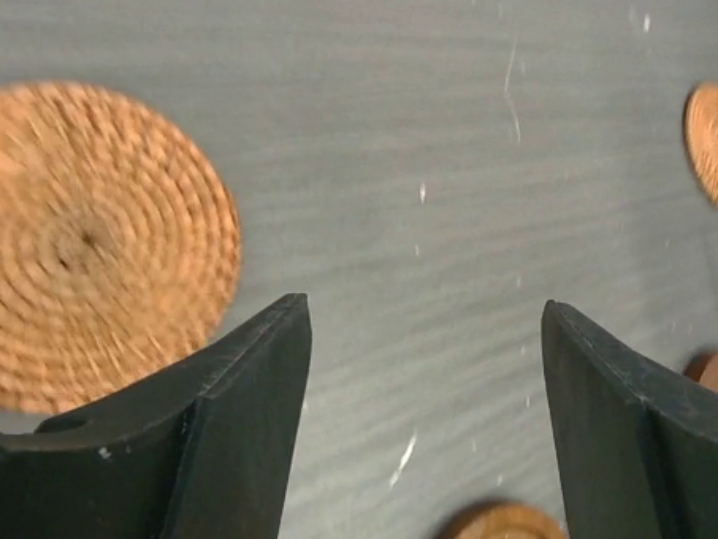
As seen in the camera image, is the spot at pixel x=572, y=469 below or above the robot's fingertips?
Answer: Below.
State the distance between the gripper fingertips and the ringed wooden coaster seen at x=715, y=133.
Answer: Approx. 425 mm.
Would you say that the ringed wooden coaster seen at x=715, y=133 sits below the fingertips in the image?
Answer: No.
